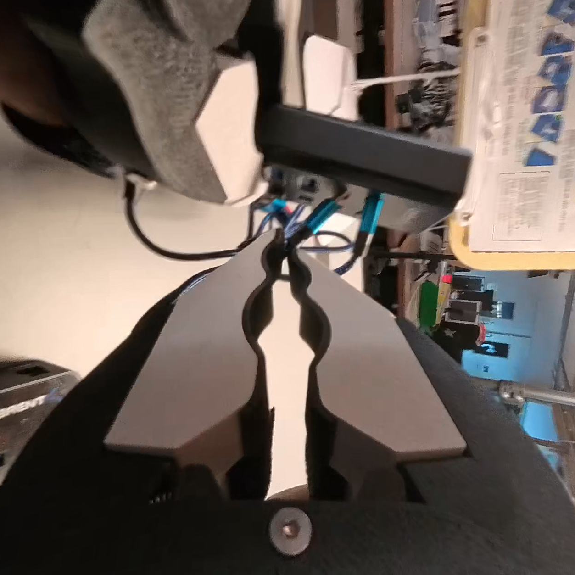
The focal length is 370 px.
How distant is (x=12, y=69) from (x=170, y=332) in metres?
0.059

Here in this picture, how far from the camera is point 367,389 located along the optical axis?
0.077 metres

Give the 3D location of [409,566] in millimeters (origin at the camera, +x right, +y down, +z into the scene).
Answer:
(16, 36, 49)

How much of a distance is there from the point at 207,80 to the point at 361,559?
3.24 inches

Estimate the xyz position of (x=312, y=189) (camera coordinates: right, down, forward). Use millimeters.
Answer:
(11, -40, 152)

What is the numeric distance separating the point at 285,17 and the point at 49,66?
7.0 cm

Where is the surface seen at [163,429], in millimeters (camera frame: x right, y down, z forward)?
(-23, 26, 69)

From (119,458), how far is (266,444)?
337mm

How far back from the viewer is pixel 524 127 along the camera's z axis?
0.416 meters

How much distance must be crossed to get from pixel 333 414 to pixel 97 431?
0.043m

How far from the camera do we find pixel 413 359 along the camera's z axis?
0.084 meters

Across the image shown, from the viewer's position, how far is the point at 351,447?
70 millimetres

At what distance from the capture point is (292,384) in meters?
0.422

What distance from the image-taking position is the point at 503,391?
0.642 m

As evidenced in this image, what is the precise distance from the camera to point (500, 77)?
405mm

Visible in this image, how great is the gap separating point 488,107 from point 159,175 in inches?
18.47

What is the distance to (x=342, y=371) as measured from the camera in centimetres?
8.1

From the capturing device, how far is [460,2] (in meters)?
2.215
